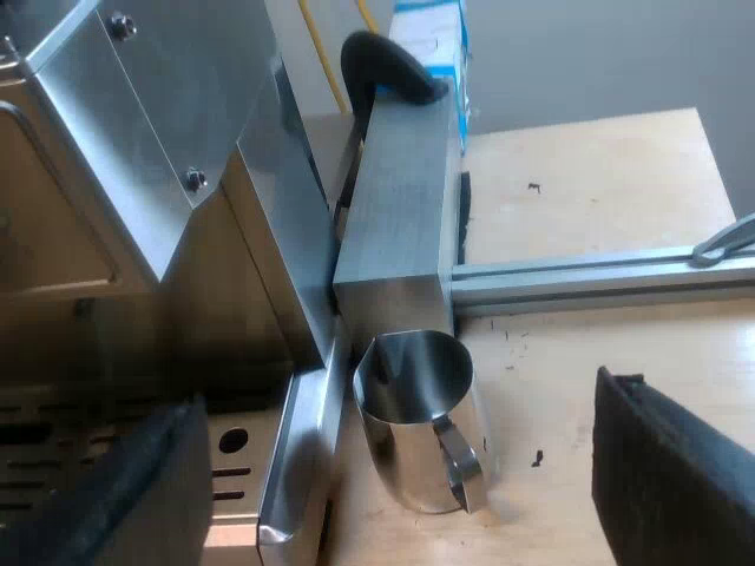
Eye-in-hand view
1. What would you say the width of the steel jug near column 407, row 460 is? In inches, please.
Around 2.6 in across.
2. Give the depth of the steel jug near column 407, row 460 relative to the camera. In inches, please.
Depth: 16.1 in.
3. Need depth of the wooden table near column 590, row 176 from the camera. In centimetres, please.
64.9 cm from the camera.
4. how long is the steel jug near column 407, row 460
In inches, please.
Roughly 4.4 in.
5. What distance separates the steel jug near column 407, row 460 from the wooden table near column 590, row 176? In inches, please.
Approximately 14.0 in.
